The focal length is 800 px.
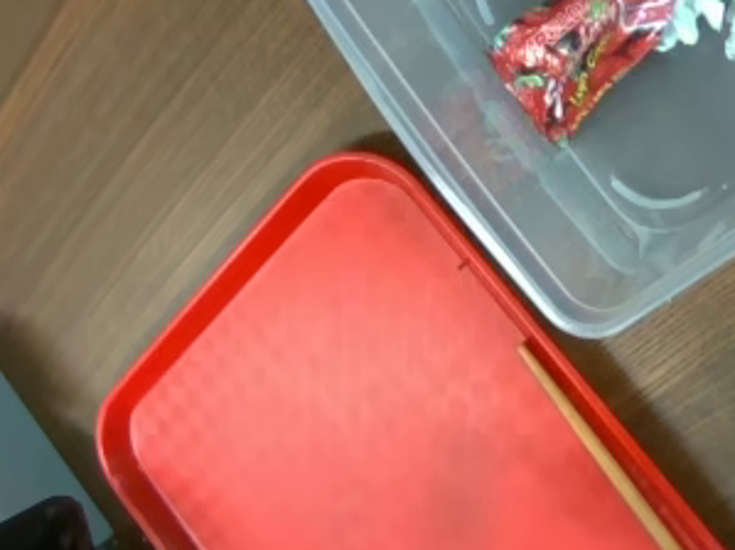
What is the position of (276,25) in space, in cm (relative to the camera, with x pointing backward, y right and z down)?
(-41.9, -4.6, -13.0)

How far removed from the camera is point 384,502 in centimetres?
44.4

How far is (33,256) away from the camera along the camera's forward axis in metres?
0.552

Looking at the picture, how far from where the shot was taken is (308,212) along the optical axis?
429 mm

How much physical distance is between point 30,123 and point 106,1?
0.335 ft

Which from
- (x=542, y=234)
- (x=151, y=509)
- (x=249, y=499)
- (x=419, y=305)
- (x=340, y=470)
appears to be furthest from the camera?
(x=151, y=509)

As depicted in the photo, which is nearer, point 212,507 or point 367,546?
point 367,546

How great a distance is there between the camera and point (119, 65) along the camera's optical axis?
1.574ft

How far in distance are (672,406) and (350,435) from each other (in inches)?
6.97

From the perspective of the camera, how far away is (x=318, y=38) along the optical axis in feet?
1.338

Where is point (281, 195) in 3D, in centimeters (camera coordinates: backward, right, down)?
(-44.0, -4.5, -4.3)

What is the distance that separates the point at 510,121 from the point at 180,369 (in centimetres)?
26.3

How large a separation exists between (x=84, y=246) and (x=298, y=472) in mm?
198

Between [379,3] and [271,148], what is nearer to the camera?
[379,3]

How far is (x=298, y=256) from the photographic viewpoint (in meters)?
0.439

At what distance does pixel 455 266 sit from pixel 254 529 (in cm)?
21.9

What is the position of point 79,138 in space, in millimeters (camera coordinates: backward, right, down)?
(-508, -172, -84)

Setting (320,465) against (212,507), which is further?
(212,507)

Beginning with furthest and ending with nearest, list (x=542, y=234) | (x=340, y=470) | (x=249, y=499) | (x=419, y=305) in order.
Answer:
1. (x=249, y=499)
2. (x=340, y=470)
3. (x=419, y=305)
4. (x=542, y=234)

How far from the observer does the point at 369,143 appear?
40.5cm

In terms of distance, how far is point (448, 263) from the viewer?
0.393m

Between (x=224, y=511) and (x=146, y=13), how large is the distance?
0.298 metres

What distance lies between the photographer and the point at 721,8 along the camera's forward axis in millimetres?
292
